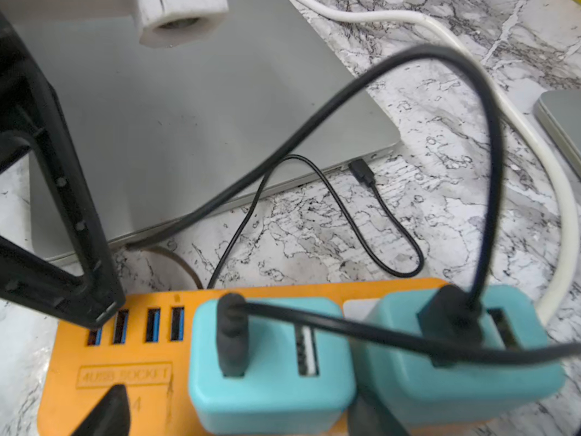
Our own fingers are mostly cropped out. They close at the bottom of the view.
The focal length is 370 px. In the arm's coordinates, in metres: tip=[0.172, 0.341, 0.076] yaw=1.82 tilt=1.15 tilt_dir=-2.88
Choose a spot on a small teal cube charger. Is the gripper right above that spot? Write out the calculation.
Small teal cube charger: pixel (277, 401)
Spot straight below the gripper: (243, 410)
Gap right in the picture: about 0.008 m
Gap up in the picture: about 0.000 m
Picture right, in the arm's axes = (cos(yaw), sin(yaw)) = (cos(1.82), sin(1.82)) = (-0.247, 0.969)
Picture up, in the arm's axes = (-sin(yaw), cos(yaw)) = (-0.969, -0.247)
Move = gap right * picture right + gap up * picture up = 0.008 * (-0.247, 0.969) + 0.000 * (-0.969, -0.247) = (-0.002, 0.008) m
Target = tip + move = (0.172, 0.341) + (-0.002, 0.008) = (0.170, 0.349) m
Distance to move = sqrt((-0.002)^2 + 0.008^2) = 0.008 m
Lined up (within 0.02 m)? 0.008 < 0.02, so yes
